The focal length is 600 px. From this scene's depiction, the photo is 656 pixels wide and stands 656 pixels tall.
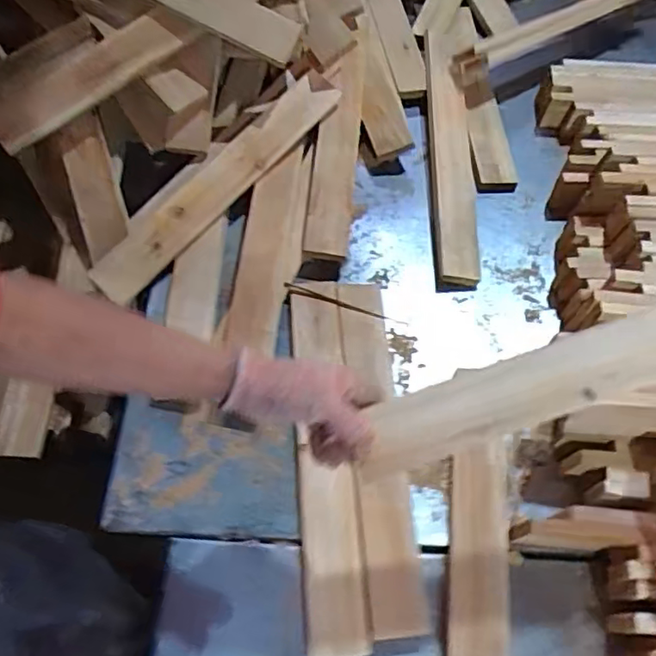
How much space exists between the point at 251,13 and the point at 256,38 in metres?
0.042

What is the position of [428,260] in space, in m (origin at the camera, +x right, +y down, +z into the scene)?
(0.160, -0.108, 0.958)

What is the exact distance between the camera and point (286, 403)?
0.543 metres

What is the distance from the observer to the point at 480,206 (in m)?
1.028

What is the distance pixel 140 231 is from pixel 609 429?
71.2 cm

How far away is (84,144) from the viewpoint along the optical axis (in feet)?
3.192

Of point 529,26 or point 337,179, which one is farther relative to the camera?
point 529,26

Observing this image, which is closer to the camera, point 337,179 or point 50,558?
point 50,558

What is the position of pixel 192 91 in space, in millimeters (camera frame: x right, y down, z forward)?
(-220, -384, 977)

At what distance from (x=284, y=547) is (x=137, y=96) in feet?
2.464

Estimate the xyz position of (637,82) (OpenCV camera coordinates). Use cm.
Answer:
(57.0, -45.3, 110.8)

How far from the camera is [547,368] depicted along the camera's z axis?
0.555 metres

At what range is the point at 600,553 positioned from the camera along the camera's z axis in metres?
0.752

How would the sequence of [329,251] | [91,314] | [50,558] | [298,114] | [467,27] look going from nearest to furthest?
1. [91,314]
2. [50,558]
3. [329,251]
4. [298,114]
5. [467,27]

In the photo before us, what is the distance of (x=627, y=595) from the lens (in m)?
0.696

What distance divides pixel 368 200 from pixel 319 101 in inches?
7.20

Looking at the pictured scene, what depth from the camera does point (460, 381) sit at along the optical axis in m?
0.578

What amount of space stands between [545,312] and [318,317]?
350mm

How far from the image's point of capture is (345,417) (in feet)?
1.804

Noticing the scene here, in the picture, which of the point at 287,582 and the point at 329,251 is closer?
the point at 287,582

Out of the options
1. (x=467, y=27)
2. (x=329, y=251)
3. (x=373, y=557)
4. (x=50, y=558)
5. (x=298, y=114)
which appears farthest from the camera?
(x=467, y=27)

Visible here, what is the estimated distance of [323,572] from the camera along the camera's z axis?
0.712 metres

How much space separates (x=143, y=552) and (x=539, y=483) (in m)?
0.581
